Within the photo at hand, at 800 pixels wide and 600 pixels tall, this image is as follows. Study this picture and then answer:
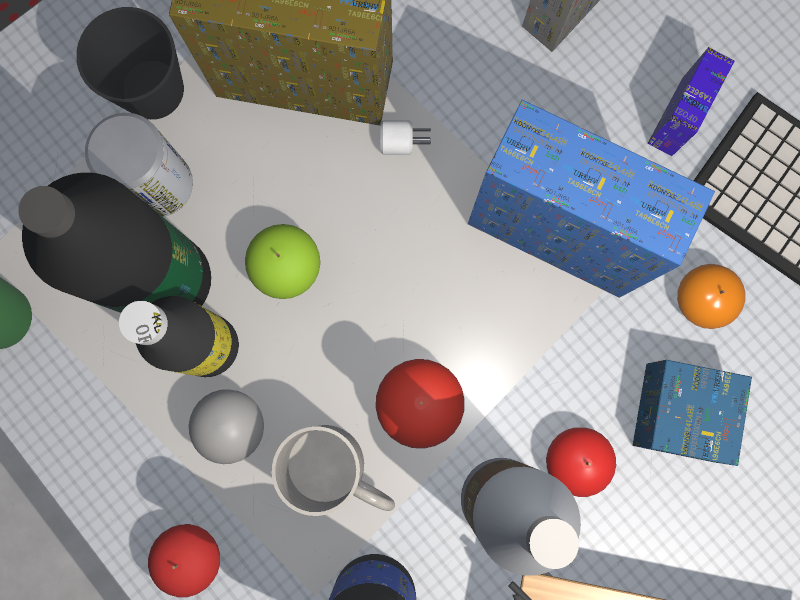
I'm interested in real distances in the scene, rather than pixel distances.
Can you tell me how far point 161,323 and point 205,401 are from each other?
7.30 inches

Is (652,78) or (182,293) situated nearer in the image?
(182,293)

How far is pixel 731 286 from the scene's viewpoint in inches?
33.31

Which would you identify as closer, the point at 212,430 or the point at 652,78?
the point at 212,430

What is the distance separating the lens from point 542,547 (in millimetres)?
577

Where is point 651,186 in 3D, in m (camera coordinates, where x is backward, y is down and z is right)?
(-0.707, -0.085, 0.188)

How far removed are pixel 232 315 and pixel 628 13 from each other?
48.6cm

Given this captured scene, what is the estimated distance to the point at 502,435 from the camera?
0.883 m

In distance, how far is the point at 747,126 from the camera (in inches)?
35.48

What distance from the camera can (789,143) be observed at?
902 mm

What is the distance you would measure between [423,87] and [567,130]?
24.8cm

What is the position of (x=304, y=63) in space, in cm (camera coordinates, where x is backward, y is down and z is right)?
(-78.4, -19.6, -7.9)

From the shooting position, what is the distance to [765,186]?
2.934 feet

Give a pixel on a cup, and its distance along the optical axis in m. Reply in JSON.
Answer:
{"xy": [131, 62], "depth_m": 0.913}

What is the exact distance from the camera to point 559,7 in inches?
33.06

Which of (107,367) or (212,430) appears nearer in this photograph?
(212,430)

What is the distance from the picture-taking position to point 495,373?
890 mm

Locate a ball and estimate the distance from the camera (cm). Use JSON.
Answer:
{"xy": [226, 426], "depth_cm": 81.8}

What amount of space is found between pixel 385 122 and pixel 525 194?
22.5 cm
